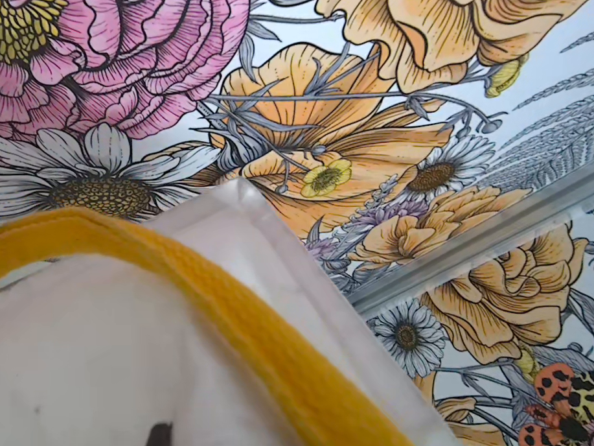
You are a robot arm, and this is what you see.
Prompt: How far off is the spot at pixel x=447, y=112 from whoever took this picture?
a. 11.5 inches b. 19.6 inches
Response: b

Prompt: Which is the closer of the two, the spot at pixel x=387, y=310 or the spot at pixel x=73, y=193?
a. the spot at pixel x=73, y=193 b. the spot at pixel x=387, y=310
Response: a

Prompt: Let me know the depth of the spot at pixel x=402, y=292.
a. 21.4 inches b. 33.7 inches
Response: b

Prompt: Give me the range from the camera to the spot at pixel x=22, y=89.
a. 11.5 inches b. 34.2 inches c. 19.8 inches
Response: a

